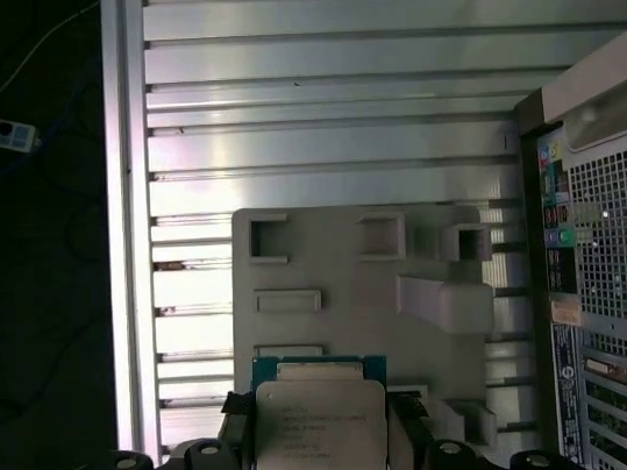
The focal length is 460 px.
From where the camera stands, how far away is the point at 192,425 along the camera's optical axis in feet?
1.287

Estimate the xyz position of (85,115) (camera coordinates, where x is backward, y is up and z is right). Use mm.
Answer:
(-1194, 317, -607)

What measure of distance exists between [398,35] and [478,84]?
8.5 centimetres

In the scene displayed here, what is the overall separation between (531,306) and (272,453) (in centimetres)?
33.9

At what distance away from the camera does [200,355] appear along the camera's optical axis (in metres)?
0.396

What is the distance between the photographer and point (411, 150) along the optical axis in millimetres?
415

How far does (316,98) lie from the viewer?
413 mm

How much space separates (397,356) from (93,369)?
1.034 meters

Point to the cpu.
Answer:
(318, 434)

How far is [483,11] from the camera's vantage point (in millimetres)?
425

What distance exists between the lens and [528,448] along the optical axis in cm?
40.9

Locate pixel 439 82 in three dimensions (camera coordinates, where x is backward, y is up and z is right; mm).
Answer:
(-420, 138, 113)

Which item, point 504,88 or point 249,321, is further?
point 504,88

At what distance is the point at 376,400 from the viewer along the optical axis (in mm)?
146

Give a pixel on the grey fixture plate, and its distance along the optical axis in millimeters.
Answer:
(329, 272), 399 millimeters

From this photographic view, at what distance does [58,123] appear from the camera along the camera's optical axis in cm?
118.8

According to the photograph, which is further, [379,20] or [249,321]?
[379,20]

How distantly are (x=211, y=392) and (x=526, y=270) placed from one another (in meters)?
0.298
